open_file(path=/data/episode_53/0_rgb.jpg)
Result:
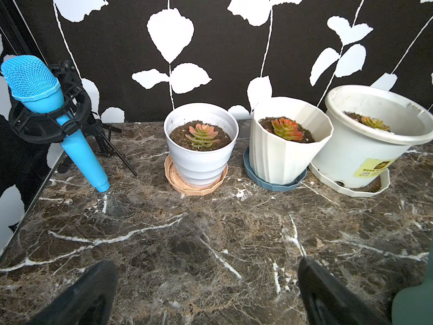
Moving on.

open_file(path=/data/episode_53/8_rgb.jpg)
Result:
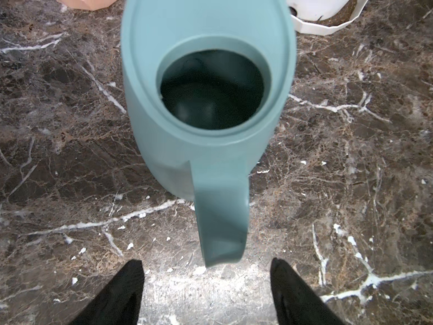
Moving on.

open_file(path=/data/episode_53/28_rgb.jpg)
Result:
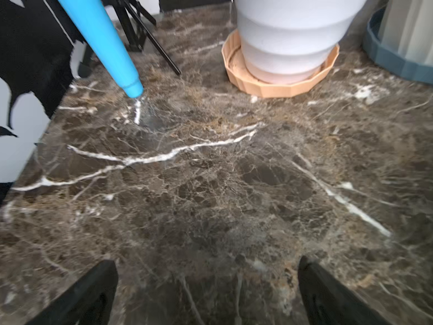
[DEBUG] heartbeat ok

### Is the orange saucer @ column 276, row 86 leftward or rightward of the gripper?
Confirmed: right.

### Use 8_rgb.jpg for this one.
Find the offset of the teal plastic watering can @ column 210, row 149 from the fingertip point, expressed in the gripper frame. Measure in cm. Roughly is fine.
0cm to the right, 6cm up and 1cm forward, gripper frame.

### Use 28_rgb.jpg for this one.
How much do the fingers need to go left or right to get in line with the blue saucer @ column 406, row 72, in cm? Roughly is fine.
It comes to 21cm to the right.

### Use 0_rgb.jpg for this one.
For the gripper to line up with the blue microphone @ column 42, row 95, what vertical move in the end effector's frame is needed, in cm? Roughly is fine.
Roughly 5cm up.

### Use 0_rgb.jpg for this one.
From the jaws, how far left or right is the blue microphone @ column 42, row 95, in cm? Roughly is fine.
19cm to the left to line up with the blue microphone @ column 42, row 95.

